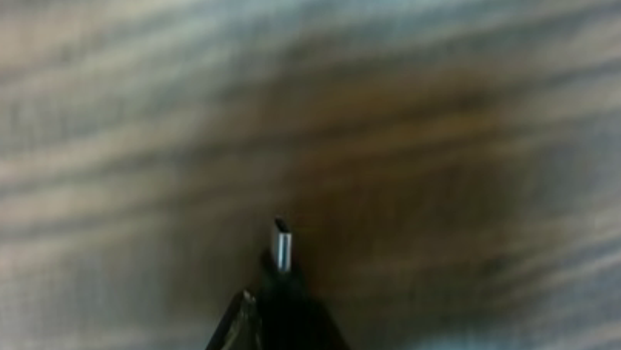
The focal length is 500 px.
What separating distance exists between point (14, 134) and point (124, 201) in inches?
1.05

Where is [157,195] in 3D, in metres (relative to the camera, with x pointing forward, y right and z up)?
(0.100, -0.031, -0.004)

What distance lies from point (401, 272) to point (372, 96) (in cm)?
3.5

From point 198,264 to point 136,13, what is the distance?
0.168ft

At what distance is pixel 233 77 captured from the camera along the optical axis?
0.09 metres

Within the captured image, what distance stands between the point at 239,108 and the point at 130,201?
0.03 m

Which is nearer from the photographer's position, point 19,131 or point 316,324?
point 316,324

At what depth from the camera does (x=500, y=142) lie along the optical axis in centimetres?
9.2

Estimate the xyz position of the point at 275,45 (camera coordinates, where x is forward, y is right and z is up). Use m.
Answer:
(0.092, -0.007, 0.024)

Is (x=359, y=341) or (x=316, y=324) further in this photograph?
(x=359, y=341)

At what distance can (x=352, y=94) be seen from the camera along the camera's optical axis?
0.305 ft

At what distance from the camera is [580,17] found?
87 mm

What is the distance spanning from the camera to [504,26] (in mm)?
88

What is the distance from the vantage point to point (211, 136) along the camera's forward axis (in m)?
0.10

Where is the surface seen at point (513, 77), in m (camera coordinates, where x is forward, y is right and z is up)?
(0.090, 0.036, 0.017)

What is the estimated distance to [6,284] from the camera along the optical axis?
0.11m

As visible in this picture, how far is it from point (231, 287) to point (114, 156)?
0.04m

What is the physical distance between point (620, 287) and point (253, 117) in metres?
0.08

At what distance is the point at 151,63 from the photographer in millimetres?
95

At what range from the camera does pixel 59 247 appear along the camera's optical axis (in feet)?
0.34

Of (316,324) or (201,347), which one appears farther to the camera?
(201,347)
